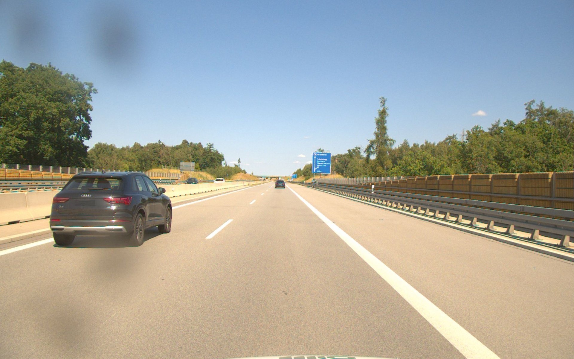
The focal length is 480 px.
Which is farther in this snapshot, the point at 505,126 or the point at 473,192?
the point at 505,126

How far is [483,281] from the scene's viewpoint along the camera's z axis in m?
7.33

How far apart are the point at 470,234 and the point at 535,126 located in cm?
6505

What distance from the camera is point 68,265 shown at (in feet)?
27.0

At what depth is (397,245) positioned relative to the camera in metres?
11.4

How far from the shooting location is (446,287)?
6941 millimetres

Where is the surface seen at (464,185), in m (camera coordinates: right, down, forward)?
(7.37, 0.35, 20.61)

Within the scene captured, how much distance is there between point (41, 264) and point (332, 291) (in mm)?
5140

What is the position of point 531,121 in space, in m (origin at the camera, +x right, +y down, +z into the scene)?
(35.24, -7.66, 70.94)

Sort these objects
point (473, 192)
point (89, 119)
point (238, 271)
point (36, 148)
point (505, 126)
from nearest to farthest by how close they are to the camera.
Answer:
1. point (238, 271)
2. point (473, 192)
3. point (36, 148)
4. point (89, 119)
5. point (505, 126)

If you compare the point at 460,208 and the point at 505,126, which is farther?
the point at 505,126

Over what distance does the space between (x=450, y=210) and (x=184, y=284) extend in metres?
13.5

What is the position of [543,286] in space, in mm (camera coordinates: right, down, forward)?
(3683, 1528, 7049)

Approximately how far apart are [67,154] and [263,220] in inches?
2238

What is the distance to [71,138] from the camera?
63592 mm

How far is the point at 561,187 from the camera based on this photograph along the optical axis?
44.4 ft

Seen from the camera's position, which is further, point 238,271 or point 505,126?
point 505,126

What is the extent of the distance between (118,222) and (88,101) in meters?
54.7

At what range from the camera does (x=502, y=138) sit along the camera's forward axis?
66927 millimetres

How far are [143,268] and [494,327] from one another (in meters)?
5.45

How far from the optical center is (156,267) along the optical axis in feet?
26.8

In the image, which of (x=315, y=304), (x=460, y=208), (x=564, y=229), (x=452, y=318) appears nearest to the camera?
(x=452, y=318)

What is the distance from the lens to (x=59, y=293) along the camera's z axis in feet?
20.7
